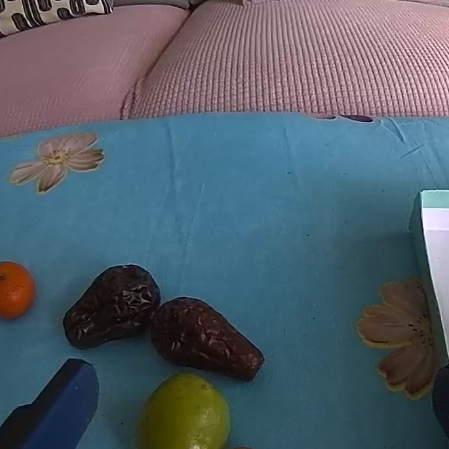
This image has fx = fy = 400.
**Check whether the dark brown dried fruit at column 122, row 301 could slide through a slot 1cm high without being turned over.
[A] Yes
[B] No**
B

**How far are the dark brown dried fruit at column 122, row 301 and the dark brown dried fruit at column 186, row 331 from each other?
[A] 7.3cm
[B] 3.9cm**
B

